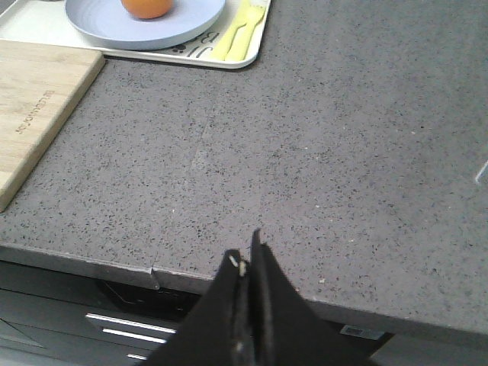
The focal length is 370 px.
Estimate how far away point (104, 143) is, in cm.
40.3
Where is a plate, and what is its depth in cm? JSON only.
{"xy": [104, 20], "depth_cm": 55.5}
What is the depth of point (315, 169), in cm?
37.9
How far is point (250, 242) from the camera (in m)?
0.329
